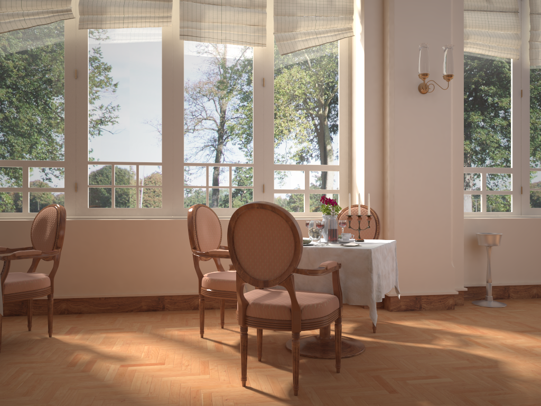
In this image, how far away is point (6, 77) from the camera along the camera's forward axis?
4038 millimetres

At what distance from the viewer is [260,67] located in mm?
4387

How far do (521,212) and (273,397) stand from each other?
3.76 metres

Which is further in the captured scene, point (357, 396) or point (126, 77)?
point (126, 77)

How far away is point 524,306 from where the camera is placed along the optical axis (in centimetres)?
428

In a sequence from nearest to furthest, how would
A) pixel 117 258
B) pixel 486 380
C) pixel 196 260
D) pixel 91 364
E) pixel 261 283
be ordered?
pixel 261 283 < pixel 486 380 < pixel 91 364 < pixel 196 260 < pixel 117 258

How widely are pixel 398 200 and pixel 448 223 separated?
0.52m

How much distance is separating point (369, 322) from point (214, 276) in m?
1.33

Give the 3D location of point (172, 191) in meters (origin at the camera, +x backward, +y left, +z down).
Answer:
(-4.26, 0.89, -0.16)

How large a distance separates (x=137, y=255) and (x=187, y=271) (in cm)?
46

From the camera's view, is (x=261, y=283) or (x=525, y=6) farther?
(x=525, y=6)

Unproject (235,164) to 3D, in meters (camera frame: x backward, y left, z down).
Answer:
(-4.35, 0.32, -0.41)

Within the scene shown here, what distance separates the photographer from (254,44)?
4.20 meters

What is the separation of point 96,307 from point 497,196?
4009mm

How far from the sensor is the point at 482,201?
4754 mm

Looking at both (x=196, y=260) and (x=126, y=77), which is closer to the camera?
(x=196, y=260)

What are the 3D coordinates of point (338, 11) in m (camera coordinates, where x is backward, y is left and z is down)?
(-4.30, -0.62, -1.81)

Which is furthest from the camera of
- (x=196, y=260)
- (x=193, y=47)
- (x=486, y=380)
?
(x=193, y=47)

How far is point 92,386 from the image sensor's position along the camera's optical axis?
7.76ft

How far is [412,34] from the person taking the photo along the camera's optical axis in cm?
410

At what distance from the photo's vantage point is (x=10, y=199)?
405 cm

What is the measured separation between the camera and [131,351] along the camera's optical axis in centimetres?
293

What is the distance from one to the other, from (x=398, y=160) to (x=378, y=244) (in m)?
1.46
